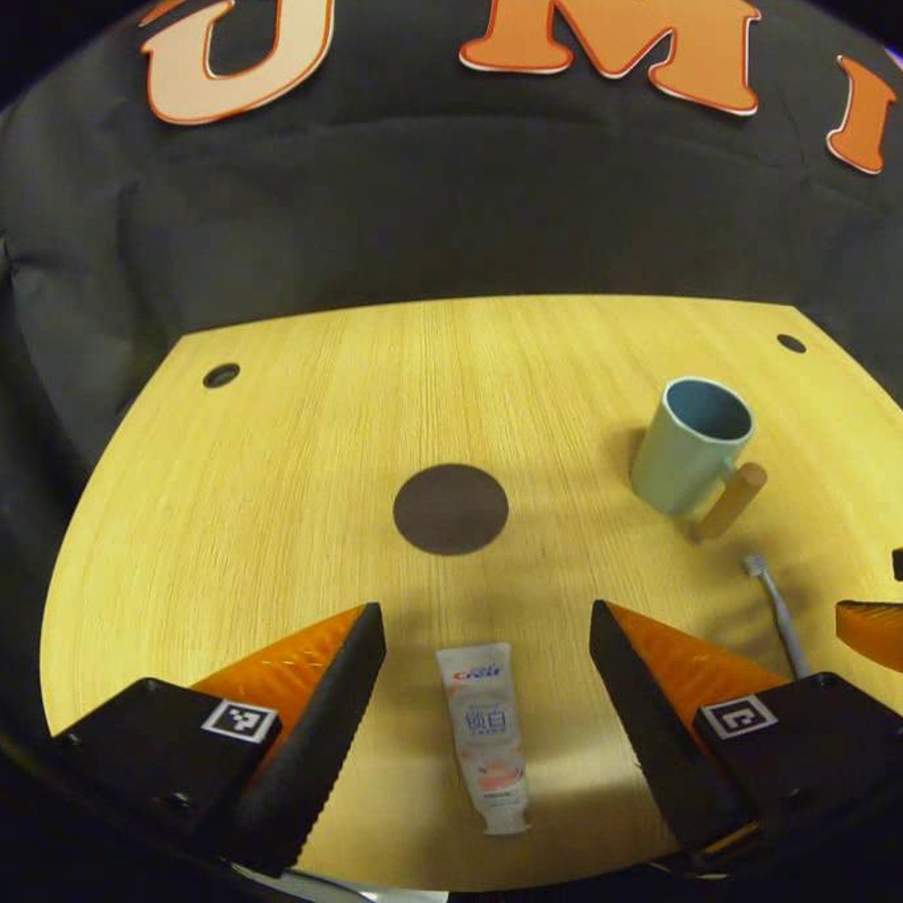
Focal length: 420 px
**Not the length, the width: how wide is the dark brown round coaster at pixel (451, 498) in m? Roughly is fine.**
0.09m

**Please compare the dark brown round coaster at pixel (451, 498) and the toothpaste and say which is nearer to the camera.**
the toothpaste

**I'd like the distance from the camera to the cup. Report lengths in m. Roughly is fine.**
0.25m

